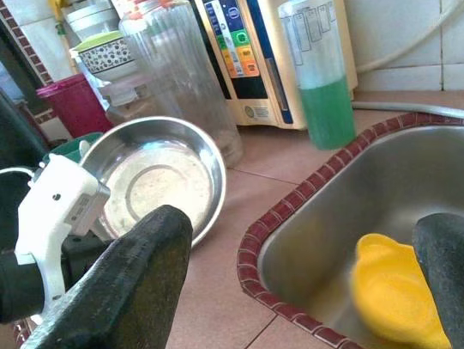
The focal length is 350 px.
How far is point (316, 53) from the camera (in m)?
0.374
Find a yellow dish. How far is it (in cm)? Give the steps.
Location: (396, 296)
Opposite edges: (367, 235), (411, 346)
Size in the image = √((411 − 367)² + (346 − 235)²) = 119 px
Actual size ≈ 12.8 cm
Distance = focal length × actual size / size in the image = 350 × 12.8 / 119 = 37.6 cm
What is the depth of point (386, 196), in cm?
47.4
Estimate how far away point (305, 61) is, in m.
0.381
